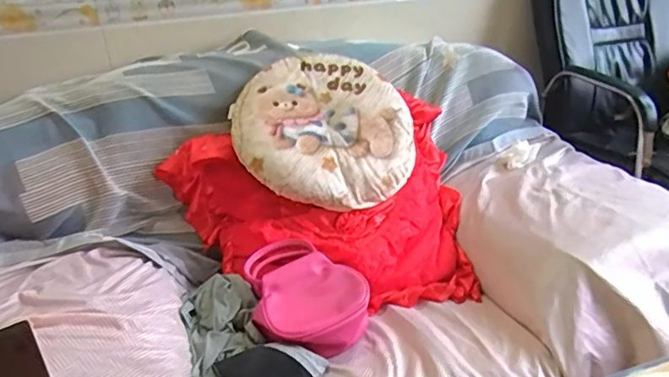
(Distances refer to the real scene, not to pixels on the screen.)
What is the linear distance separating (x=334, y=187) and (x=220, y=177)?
25.0cm

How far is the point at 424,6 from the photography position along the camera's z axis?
4.941 feet

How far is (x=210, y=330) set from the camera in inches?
35.27

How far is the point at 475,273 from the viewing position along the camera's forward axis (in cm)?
102.3

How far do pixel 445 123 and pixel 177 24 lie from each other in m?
0.751

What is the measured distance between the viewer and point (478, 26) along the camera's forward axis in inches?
62.99

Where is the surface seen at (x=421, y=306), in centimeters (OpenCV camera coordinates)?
(16.2, 21.8, 96.0)

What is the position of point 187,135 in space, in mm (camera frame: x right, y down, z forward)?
(-323, -116, 1144)

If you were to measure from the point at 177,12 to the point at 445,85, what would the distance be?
0.727 meters

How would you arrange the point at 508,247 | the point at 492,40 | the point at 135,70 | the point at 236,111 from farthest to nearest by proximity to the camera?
the point at 492,40
the point at 135,70
the point at 236,111
the point at 508,247

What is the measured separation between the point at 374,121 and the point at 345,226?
0.232 m

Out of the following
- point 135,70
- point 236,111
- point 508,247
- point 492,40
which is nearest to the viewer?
point 508,247

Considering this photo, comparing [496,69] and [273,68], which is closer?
[273,68]

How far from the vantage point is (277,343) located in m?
0.843

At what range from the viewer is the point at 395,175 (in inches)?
42.27

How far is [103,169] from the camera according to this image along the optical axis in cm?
108.7

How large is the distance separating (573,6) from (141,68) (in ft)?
4.017

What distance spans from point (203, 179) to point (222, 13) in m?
0.531

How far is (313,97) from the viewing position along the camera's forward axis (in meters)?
1.118

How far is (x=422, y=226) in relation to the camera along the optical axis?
1.088m

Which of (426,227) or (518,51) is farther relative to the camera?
(518,51)

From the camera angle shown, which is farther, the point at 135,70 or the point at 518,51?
the point at 518,51

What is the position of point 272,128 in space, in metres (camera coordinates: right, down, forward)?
(-0.128, -0.124, 1.070)
